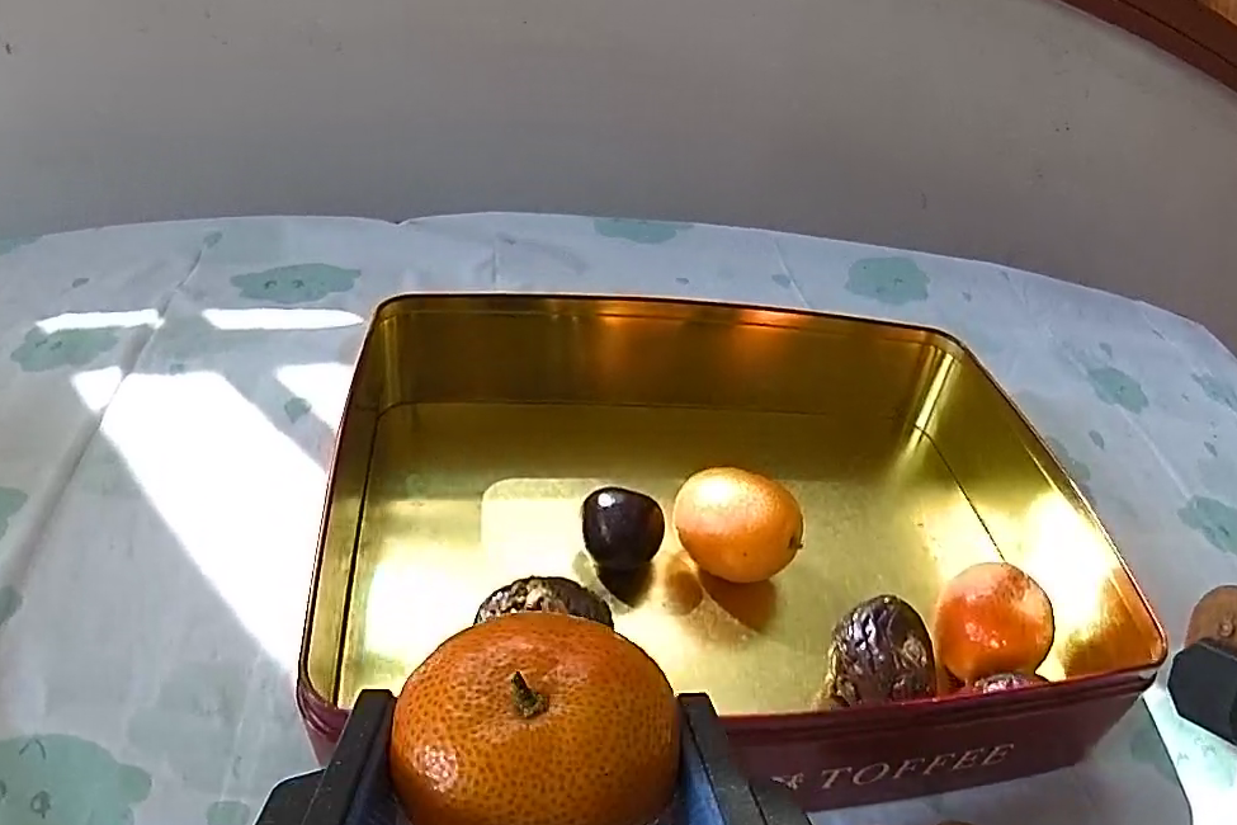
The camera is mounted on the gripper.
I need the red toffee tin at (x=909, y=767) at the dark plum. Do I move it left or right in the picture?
left
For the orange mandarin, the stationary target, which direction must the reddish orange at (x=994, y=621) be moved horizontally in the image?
left
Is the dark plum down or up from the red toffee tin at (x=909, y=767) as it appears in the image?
up
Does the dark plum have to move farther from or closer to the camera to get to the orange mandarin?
closer
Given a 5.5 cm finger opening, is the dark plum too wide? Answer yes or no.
no
